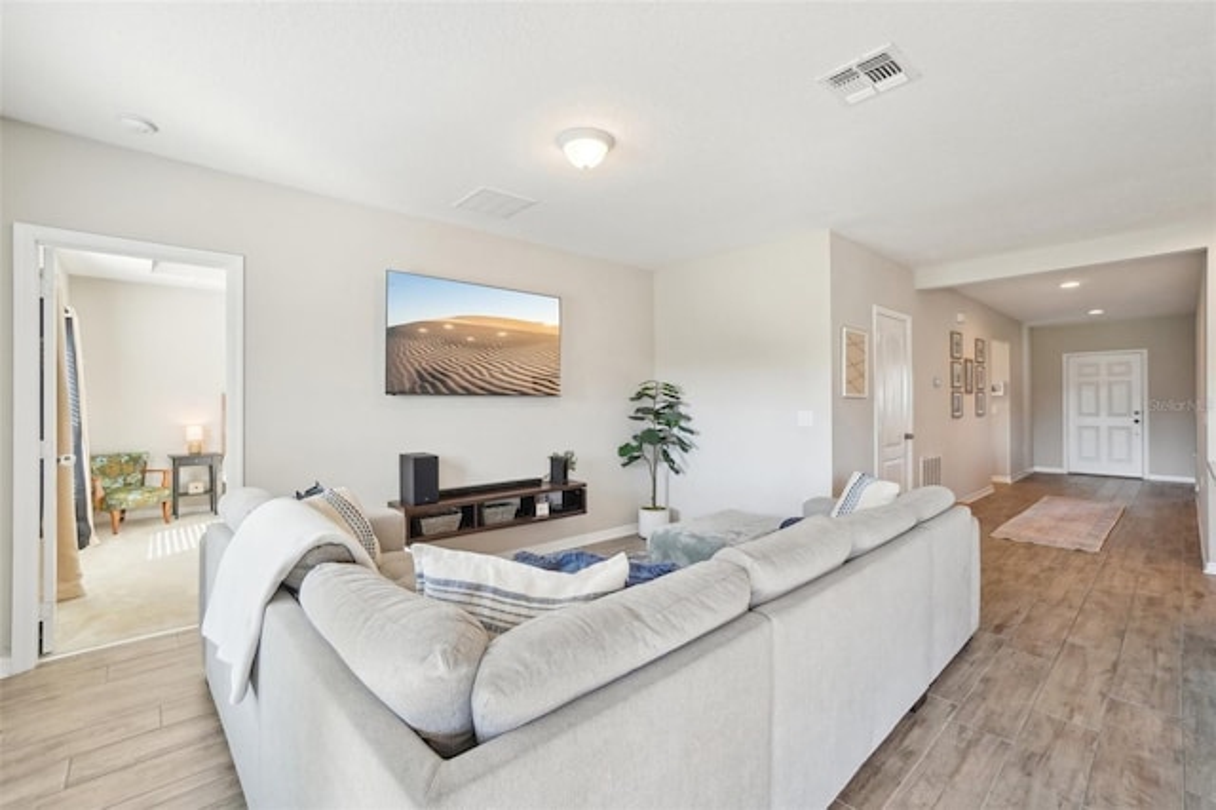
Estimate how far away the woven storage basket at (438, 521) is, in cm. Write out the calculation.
Edges: (420, 528), (461, 520)
Real span ≈ 27.2 cm
Span in the image = √((461 − 420)² + (528 − 520)²) = 42 px
Focal length ≈ 550 px
Depth = focal length × real span ÷ span in the image = 550 × 27.2 ÷ 42 = 356.2 cm
